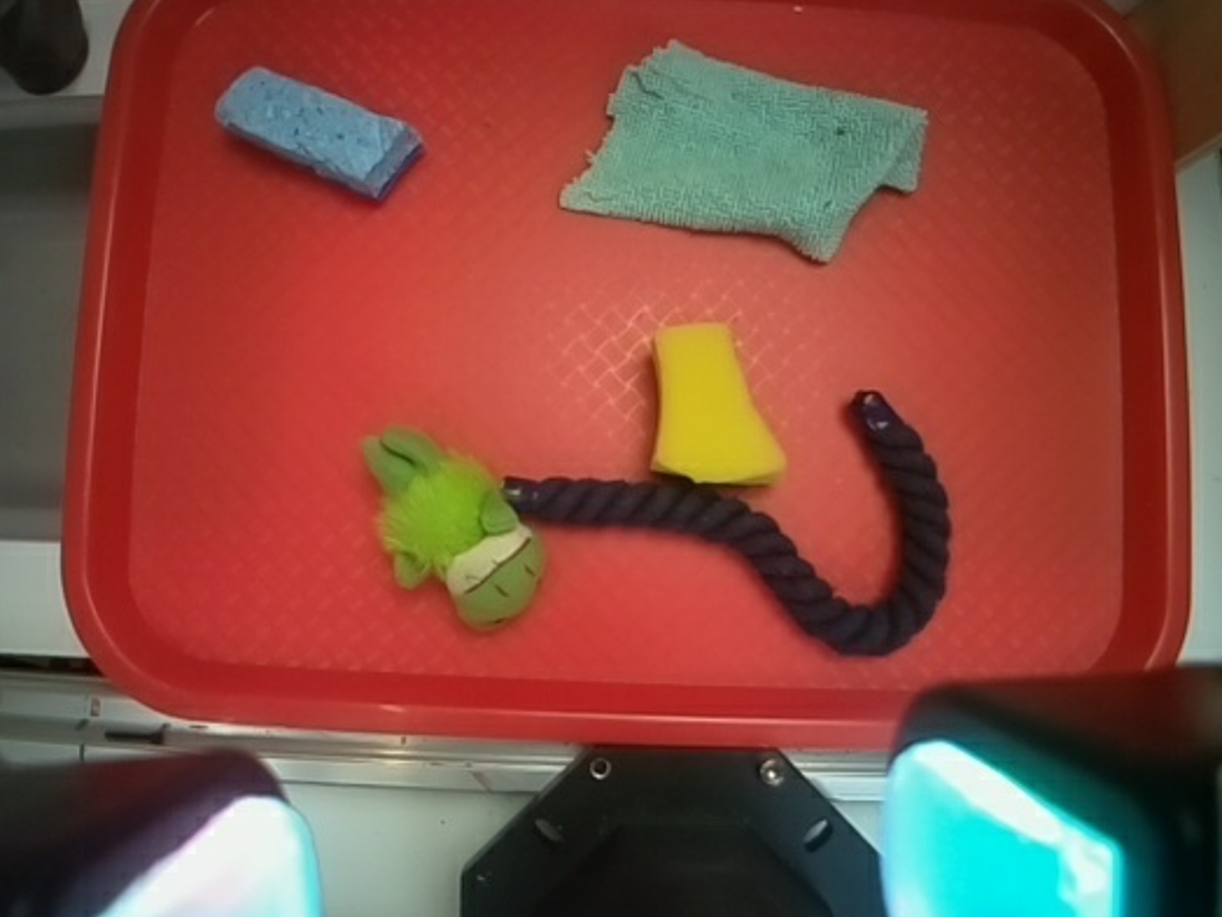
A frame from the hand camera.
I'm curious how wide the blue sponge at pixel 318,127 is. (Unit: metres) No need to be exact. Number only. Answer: 0.03
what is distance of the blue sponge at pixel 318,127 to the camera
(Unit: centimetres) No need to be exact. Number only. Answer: 27
